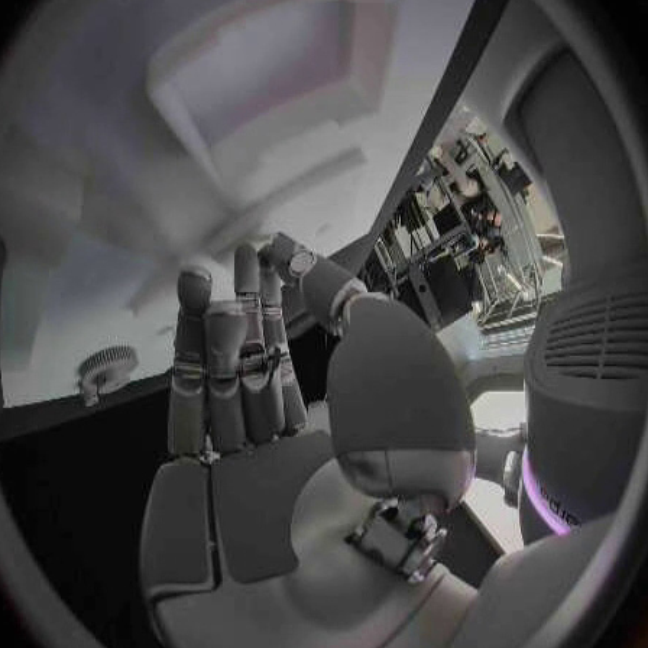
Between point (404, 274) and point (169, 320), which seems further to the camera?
point (404, 274)

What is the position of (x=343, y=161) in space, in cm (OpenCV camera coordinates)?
(1.4, -8.4, 10.8)

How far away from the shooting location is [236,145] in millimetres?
61

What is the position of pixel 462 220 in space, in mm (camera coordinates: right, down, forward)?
(957, -559, 1077)

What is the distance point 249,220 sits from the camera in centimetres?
10.8

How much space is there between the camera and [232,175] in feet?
0.242

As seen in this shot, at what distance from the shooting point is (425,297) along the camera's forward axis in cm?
102.0

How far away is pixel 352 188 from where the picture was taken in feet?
0.468

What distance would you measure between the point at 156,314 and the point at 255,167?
123mm

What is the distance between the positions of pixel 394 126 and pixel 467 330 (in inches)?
141.92

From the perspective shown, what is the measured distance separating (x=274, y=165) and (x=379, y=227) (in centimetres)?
25.9

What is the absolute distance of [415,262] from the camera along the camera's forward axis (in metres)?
1.028

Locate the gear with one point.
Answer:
(106, 369)

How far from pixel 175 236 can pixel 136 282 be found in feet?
0.123

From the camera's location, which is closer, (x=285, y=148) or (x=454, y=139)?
(x=285, y=148)

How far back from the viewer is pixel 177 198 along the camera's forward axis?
6.3 centimetres

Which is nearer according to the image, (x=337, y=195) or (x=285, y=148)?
(x=285, y=148)

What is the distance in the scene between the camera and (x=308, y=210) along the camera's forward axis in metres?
0.133
